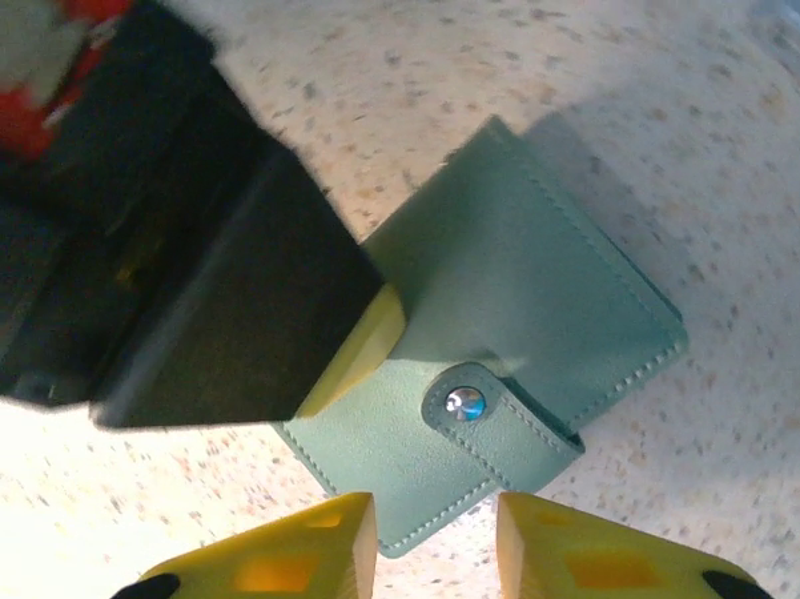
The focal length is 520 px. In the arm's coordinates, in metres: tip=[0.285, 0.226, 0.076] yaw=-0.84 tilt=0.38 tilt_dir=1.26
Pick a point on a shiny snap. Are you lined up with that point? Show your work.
Shiny snap: pixel (462, 403)
Going straight down, the gripper lands at: (468, 435)
Gap right in the picture: about -0.001 m
Gap up in the picture: about 0.009 m
Picture right, in the arm's axes = (cos(yaw), sin(yaw)) = (cos(-0.84), sin(-0.84)) = (0.667, -0.745)
Picture up, in the arm's axes = (-sin(yaw), cos(yaw)) = (0.745, 0.667)
Move = gap right * picture right + gap up * picture up = -0.001 * (0.667, -0.745) + 0.009 * (0.745, 0.667) = (0.006, 0.007) m
Target = tip + move = (0.285, 0.226) + (0.006, 0.007) = (0.291, 0.233) m
Distance to move = sqrt(0.006^2 + 0.007^2) = 0.009 m
Lined up (within 0.02 m)? 0.009 < 0.02, so yes
